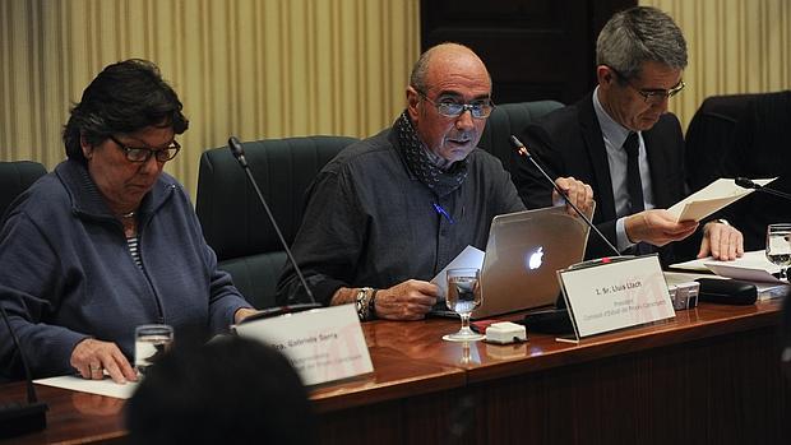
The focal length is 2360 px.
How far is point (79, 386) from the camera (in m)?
4.284
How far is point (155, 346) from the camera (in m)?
3.948
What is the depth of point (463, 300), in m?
4.842
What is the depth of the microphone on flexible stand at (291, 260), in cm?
412.4
